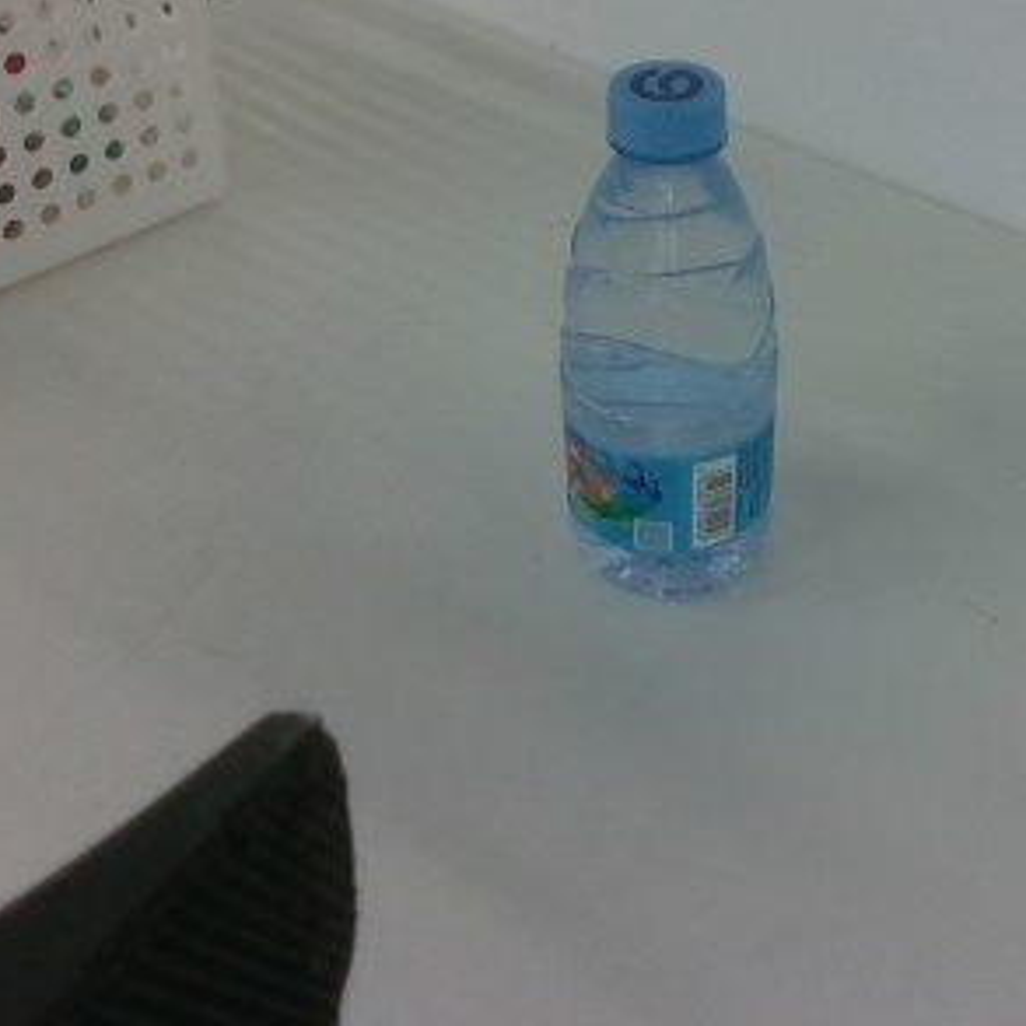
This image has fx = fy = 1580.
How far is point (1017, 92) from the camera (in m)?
0.653
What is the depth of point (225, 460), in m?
0.547
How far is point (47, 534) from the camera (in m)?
0.514
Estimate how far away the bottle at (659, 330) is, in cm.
44.4
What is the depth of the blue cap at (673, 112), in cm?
40.9
